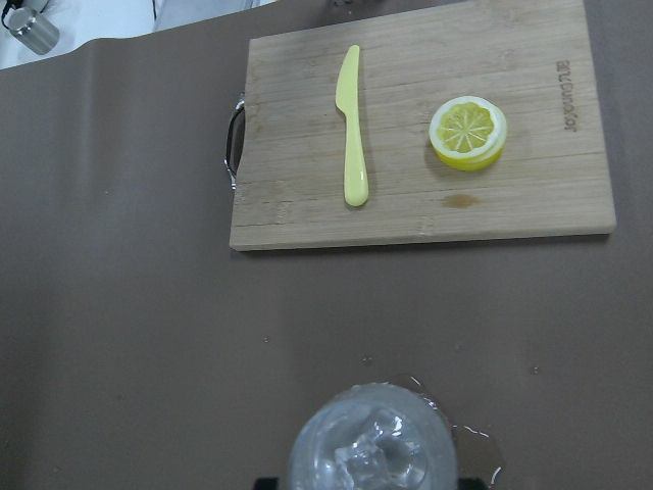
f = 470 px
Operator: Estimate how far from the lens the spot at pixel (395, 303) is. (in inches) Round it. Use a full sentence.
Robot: Looking through the camera, the spot at pixel (395, 303) is about 16 in away.
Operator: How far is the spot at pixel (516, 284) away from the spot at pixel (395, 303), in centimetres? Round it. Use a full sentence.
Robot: The distance separating the spot at pixel (516, 284) and the spot at pixel (395, 303) is roughly 10 cm.
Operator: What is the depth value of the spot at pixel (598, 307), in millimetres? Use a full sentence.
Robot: Relative to the camera, the spot at pixel (598, 307) sits at a depth of 364 mm.
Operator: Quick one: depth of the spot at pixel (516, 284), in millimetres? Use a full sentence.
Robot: From where the picture was taken, the spot at pixel (516, 284) is about 386 mm away.
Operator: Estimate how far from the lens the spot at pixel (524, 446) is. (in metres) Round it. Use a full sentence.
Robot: From the lens, the spot at pixel (524, 446) is about 0.35 m away.
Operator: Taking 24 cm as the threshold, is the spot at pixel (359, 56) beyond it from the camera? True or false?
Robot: True.
